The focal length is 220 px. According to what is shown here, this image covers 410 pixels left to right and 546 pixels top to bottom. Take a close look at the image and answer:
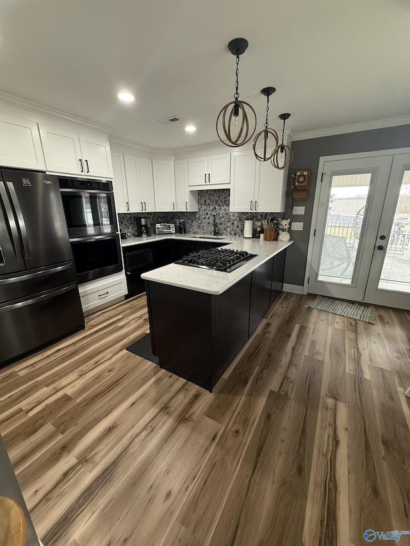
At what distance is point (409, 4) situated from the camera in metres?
1.18

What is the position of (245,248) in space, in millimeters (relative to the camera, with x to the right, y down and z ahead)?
(540, -332, 2945)

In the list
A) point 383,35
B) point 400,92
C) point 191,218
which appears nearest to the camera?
point 383,35

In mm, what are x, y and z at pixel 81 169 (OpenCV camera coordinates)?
(-1508, -1261, 2713)

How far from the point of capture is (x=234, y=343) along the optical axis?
212cm

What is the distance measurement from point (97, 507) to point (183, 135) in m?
3.84

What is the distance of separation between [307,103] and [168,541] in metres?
3.47

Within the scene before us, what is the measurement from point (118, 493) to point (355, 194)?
3.99 m

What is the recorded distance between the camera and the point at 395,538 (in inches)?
40.1

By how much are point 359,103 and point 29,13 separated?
2.80 metres

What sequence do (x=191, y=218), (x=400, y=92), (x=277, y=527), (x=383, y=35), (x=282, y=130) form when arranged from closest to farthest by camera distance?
(x=277, y=527), (x=383, y=35), (x=400, y=92), (x=282, y=130), (x=191, y=218)

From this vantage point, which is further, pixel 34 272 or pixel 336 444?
pixel 34 272

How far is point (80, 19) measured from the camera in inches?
49.6

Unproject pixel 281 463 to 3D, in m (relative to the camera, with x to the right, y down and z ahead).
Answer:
(0.46, 1.13, 1.32)

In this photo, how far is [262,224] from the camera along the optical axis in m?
3.71

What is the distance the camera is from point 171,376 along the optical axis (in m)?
2.00

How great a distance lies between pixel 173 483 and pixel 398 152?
13.3 feet

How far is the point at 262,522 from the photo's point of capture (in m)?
1.07

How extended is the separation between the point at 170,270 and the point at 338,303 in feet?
9.17

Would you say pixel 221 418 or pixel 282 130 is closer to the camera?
pixel 221 418

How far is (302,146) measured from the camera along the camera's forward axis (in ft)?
10.8

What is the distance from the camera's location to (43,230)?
2225 millimetres

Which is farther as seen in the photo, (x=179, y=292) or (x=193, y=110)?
(x=193, y=110)
